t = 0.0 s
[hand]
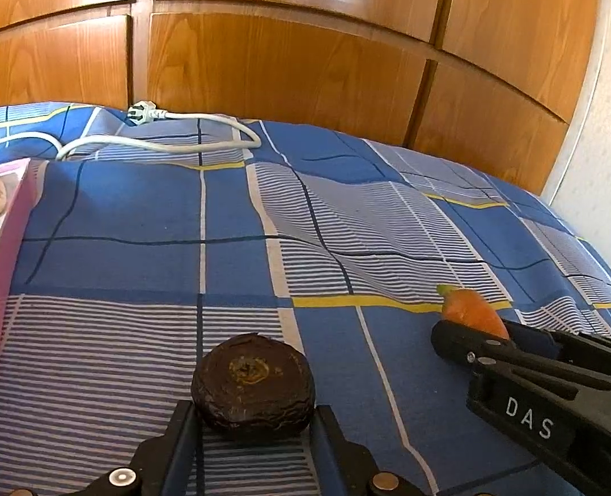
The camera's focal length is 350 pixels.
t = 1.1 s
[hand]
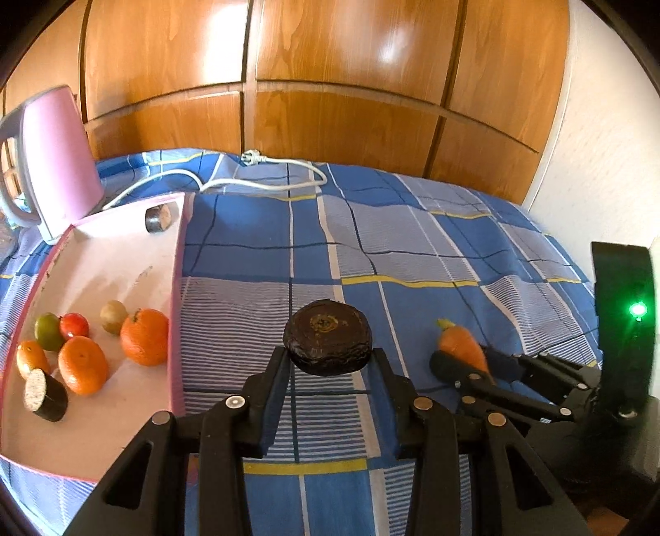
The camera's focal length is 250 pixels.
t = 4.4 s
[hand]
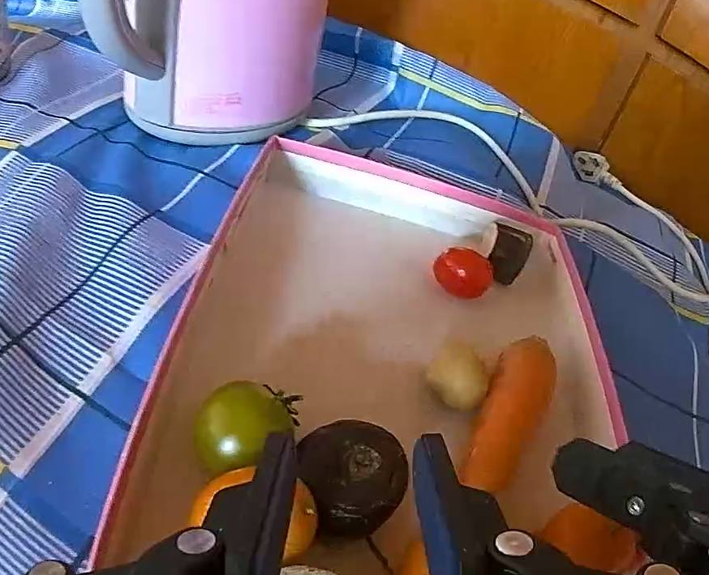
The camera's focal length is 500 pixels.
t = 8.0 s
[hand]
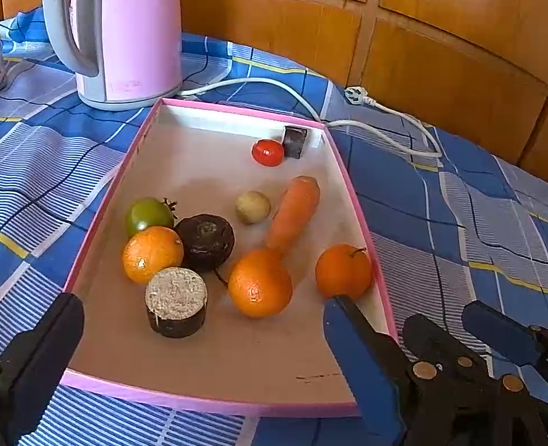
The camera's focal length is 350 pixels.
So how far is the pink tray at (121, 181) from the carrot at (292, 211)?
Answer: 13.3 centimeters
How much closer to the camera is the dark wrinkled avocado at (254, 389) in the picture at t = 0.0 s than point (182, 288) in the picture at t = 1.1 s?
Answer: 9.1 centimeters
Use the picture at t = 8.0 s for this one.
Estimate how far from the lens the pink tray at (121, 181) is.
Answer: 24.5 centimeters
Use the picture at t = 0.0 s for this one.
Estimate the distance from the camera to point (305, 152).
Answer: 35.3 centimeters
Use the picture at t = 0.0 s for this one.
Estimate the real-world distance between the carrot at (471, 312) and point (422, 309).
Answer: 3.5 centimeters
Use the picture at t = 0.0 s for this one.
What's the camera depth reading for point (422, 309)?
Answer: 19.4 centimeters
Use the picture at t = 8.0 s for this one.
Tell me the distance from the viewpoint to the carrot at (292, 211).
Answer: 26.3 centimeters
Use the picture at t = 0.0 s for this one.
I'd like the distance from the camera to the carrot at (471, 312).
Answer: 16.3 centimeters
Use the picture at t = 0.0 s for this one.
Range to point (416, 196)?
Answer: 31.5 centimeters
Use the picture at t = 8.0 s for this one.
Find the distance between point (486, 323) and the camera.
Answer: 16.2 centimeters
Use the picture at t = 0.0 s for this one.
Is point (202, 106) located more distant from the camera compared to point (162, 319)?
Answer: Yes
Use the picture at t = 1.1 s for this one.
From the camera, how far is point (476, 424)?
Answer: 6.7 centimeters
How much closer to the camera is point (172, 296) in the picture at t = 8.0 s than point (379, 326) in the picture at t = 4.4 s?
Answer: 5.6 centimeters
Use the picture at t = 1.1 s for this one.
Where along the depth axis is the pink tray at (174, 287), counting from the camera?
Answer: 16.1 centimeters
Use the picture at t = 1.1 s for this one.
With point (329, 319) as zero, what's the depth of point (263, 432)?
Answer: -5.4 centimeters
